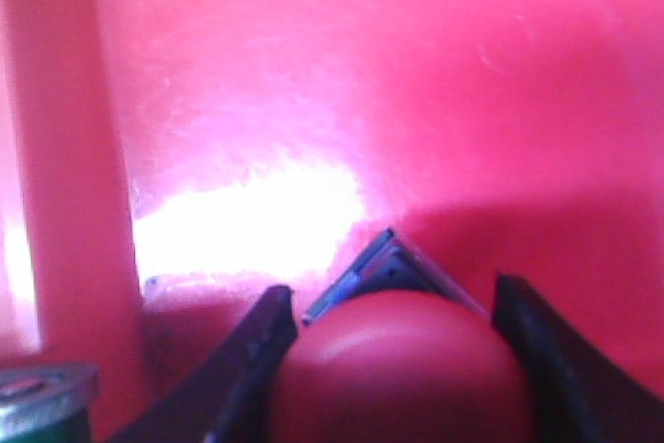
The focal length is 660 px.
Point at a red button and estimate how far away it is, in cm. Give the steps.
Position in the image: (400, 390)
Edge pixels: (273, 390), (526, 390)
Apparent size = 526 - 273 = 253 px
Physical size ≈ 3.4 cm
Depth = focal length × physical size / apparent size = 660 × 3.4 / 253 = 8.9 cm
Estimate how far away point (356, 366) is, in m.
0.088
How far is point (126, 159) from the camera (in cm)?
18.8
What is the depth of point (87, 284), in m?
0.170
